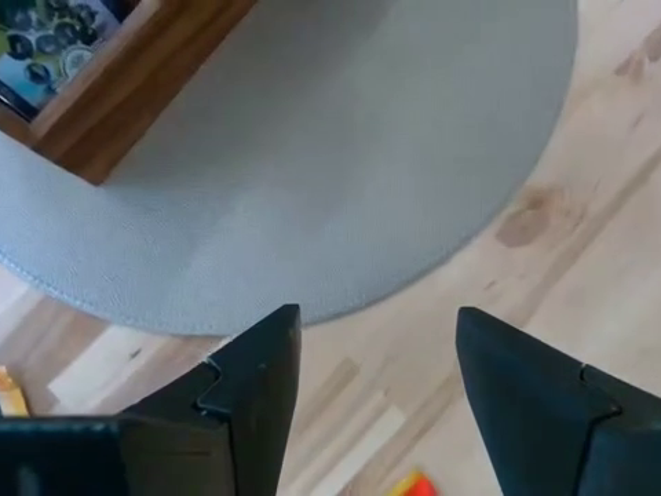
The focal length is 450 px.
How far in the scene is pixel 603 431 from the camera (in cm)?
5.6

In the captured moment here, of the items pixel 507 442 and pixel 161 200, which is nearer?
pixel 507 442

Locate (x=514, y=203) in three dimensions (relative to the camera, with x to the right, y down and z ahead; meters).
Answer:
(0.093, -0.023, 0.221)

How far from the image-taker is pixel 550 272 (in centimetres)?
21.4

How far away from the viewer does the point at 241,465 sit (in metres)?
0.06

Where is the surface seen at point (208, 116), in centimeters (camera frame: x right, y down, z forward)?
(-6.4, -7.0, 23.9)

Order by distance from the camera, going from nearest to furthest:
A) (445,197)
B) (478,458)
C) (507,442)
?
(507,442), (478,458), (445,197)

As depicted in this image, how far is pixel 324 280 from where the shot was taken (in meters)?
0.22

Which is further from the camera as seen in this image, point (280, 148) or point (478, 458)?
point (280, 148)

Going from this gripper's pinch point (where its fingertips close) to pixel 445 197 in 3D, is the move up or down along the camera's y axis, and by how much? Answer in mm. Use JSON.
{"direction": "up", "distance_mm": 45}

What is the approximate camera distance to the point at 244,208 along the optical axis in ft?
0.75

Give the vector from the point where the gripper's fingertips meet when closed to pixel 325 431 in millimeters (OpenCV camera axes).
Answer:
(-16, 65, 97)

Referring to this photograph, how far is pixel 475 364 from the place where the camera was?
93 millimetres

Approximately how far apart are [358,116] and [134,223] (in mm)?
128

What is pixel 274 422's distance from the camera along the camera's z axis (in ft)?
0.26

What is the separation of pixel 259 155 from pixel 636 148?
19.6cm

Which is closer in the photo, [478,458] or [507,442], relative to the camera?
[507,442]

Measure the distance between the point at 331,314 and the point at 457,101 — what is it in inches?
5.11

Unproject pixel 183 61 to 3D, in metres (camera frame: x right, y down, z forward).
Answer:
(-0.075, -0.095, 0.230)

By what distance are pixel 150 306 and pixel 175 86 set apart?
0.11m

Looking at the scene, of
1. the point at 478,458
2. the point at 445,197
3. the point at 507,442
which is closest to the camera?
the point at 507,442

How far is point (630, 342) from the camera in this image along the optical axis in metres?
0.20

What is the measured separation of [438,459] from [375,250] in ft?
0.33

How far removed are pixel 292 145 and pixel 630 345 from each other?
19.2 centimetres

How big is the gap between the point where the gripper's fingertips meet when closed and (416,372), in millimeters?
110

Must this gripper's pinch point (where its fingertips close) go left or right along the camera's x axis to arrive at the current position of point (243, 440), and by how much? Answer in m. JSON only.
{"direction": "left", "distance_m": 0.026}

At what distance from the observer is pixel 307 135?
9.21 inches
